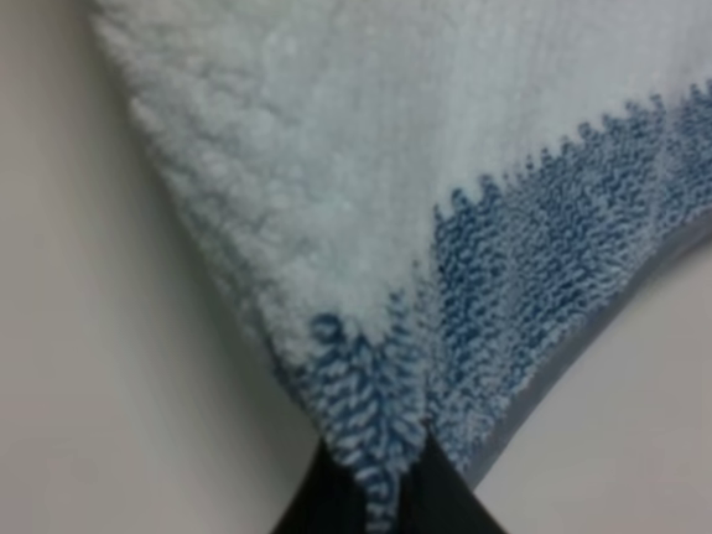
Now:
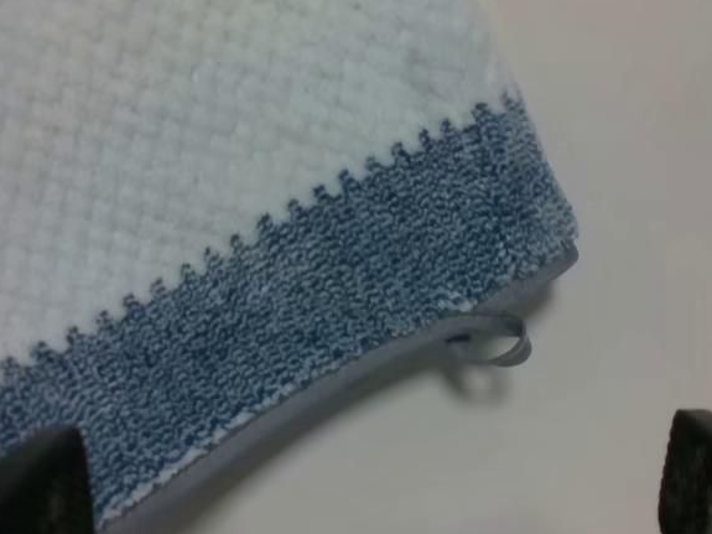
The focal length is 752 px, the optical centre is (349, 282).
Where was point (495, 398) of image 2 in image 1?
out of view
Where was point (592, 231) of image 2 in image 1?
out of view
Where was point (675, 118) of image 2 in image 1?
out of view
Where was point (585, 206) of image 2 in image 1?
out of view
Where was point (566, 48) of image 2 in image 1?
out of view
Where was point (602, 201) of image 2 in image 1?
out of view
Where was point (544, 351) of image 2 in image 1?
out of view
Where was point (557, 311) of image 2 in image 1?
out of view
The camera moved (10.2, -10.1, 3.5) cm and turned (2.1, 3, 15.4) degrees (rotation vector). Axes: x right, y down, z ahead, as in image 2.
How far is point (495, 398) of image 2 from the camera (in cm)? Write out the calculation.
Match in image 1: out of view, so can't triangulate
Depth ≈ 22.7 cm
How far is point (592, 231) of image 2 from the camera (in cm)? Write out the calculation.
Match in image 1: out of view, so can't triangulate
Depth ≈ 23.0 cm
